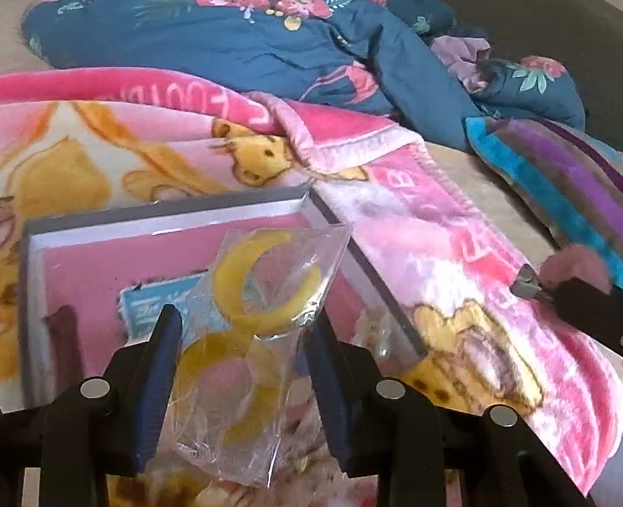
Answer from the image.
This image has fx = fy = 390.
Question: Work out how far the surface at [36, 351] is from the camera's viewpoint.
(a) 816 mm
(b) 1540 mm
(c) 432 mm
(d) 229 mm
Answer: (d)

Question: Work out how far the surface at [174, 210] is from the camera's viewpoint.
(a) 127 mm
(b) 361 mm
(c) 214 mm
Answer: (b)

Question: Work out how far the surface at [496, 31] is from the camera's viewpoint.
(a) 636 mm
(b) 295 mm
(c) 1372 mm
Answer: (c)

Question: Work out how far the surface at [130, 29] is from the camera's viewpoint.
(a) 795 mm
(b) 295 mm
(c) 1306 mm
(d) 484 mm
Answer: (d)

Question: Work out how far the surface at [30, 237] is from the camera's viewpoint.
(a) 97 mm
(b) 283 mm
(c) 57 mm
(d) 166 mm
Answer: (b)

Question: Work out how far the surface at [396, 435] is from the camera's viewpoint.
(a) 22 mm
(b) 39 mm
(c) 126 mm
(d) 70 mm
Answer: (d)

